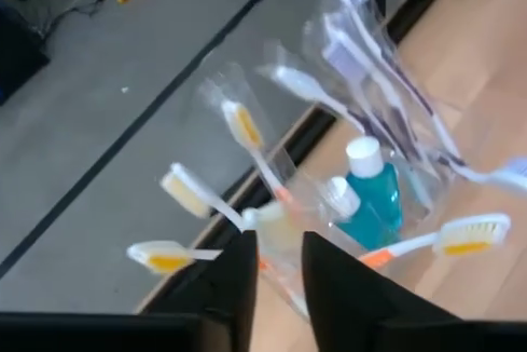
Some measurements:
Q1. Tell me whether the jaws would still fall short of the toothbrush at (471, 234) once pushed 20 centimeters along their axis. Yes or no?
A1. No

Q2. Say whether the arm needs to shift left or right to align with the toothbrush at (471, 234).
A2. Right

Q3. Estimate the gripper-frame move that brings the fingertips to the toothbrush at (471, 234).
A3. 10.9 centimeters right, then 3.2 centimeters down, then 6.6 centimeters forward

